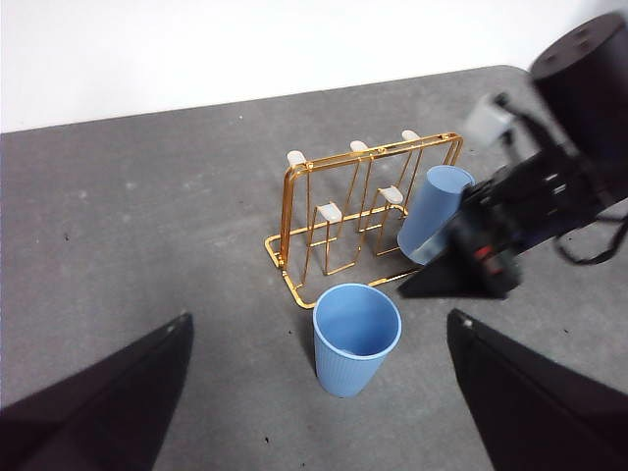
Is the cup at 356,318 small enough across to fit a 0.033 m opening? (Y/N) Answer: N
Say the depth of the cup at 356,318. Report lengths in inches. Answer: 18
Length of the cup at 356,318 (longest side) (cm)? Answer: 11
